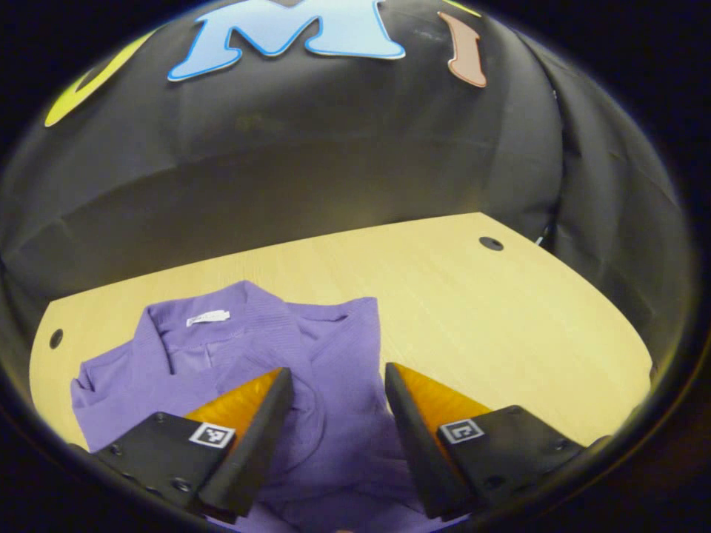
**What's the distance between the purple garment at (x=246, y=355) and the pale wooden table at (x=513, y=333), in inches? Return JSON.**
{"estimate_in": 11.6}

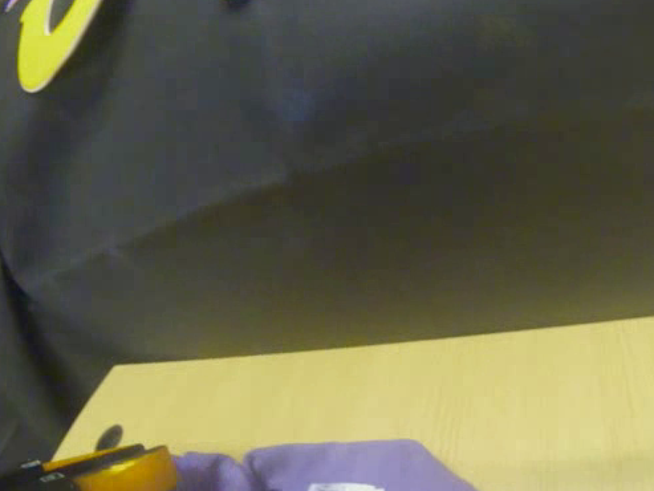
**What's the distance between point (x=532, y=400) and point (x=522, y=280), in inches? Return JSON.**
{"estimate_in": 4.1}

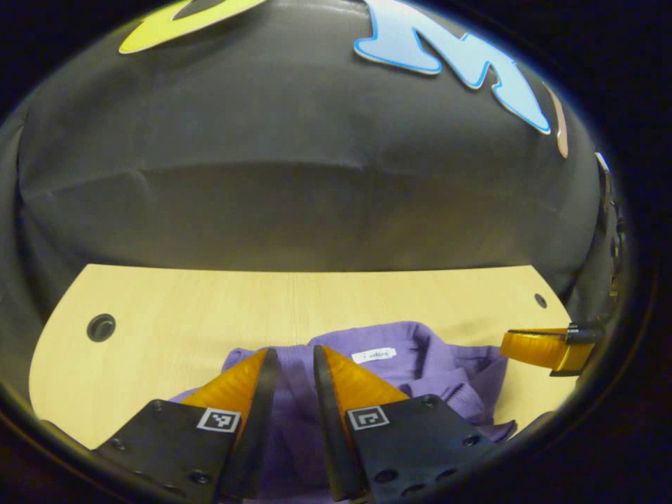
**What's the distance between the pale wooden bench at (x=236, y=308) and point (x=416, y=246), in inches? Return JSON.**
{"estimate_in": 11.5}

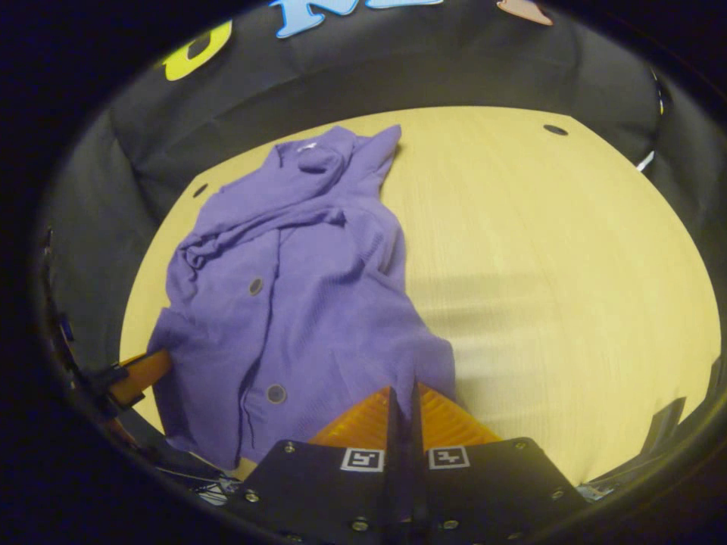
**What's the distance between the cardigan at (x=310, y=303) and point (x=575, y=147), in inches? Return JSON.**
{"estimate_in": 20.9}

